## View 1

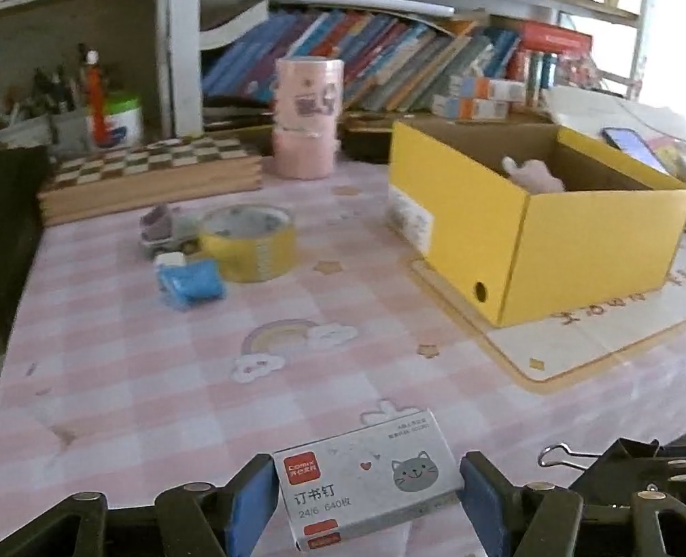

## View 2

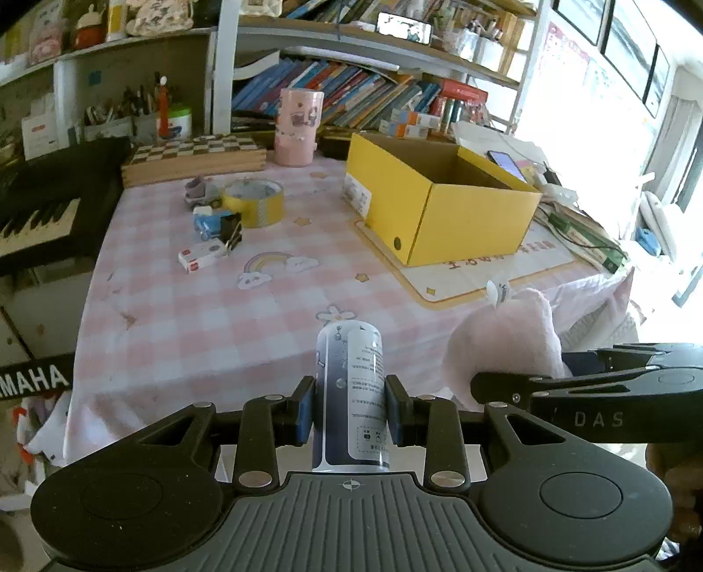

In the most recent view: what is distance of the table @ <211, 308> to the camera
roughly 0.308 m
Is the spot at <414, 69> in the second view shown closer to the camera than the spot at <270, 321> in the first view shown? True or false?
false
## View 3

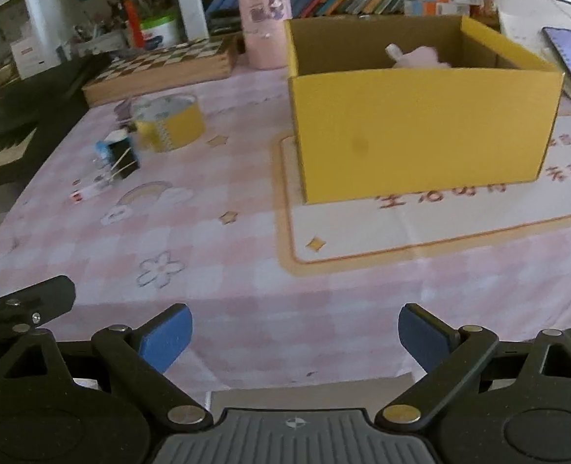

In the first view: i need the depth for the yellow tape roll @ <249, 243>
roughly 0.430 m
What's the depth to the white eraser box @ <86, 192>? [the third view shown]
roughly 0.373 m
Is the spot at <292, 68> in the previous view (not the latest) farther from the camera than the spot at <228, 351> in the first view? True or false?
true
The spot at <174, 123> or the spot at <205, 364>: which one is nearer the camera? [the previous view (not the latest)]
the spot at <205, 364>
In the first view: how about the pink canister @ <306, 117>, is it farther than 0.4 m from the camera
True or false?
true
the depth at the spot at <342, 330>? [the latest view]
roughly 0.288 m
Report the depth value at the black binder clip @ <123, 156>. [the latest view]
roughly 0.383 m
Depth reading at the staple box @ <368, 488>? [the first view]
roughly 0.133 m
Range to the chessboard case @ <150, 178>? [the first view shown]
roughly 0.582 m
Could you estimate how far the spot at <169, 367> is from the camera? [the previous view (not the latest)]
roughly 0.249 m
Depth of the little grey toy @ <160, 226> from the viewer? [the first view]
roughly 0.470 m
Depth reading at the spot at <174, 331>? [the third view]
roughly 0.109 m
